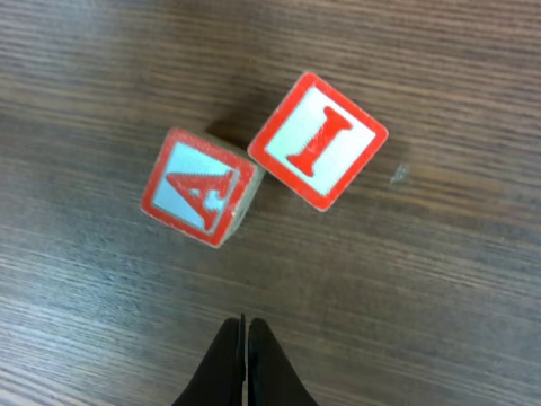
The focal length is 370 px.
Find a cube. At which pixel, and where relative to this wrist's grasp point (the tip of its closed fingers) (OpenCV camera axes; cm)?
(198, 186), offset (-1.5, -4.0, 1.7)

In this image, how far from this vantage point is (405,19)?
0.13 metres

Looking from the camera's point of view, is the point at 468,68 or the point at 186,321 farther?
the point at 186,321

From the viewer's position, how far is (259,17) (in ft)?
0.43

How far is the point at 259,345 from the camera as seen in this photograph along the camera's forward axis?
0.07m

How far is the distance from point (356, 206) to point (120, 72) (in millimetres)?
105

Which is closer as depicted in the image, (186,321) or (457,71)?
(457,71)

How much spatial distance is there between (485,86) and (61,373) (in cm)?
21.1

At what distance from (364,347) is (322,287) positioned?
2.9 centimetres

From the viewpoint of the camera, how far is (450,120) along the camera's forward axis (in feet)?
0.42

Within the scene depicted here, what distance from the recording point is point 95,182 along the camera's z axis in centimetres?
14.8

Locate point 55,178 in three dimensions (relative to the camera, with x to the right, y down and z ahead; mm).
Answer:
(-92, -10, 150)

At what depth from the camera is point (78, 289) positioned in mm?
156

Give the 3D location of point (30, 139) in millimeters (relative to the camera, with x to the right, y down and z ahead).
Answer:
(-102, -27, 148)

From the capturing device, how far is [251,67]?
134mm

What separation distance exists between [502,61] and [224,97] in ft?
0.31

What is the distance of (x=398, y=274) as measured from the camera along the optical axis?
139 millimetres
